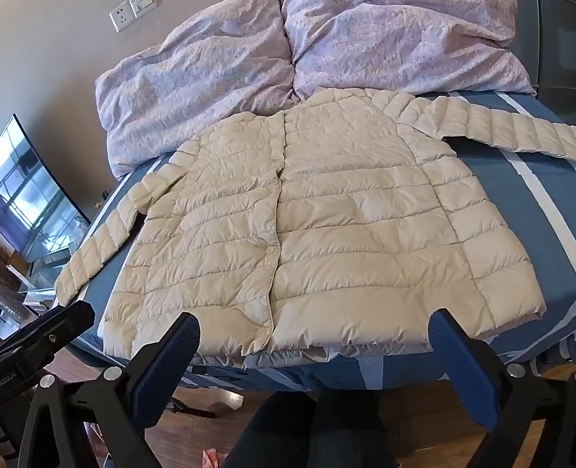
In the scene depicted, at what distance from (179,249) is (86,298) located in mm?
267

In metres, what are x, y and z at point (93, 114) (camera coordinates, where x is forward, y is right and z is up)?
(0.762, -0.740, 0.435)

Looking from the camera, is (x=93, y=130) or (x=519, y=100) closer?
(x=519, y=100)

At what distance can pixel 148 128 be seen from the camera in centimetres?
66.1

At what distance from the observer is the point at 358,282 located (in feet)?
0.77

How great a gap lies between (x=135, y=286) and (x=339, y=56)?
1.911ft

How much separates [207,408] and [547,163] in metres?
1.28

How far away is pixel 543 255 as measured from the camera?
0.20 m

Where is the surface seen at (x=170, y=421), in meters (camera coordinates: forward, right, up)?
(0.918, -0.538, -0.810)

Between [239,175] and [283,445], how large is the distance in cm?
46.9

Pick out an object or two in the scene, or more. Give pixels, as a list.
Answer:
- TV (25, 194)

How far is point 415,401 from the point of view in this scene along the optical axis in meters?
0.68

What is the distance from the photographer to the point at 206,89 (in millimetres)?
593

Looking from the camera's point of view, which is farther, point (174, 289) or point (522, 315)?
point (174, 289)

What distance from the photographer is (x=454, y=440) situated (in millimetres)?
546

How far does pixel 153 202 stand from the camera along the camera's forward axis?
0.48 meters

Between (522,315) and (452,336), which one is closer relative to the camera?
(452,336)

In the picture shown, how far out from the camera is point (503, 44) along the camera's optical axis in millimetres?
384
